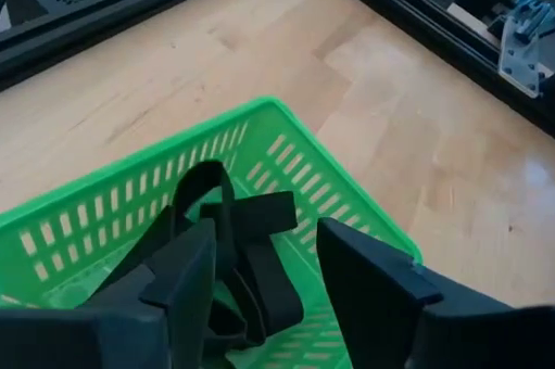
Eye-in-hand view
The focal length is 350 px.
Q: Does the TCP fall short of the green basket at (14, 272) after 43 mm along its heading? Reply YES or NO.
A: NO
Q: Where is the green basket left-right relative to the gripper fingers, and how far? Roughly is fine.
A: About 95 mm to the left.
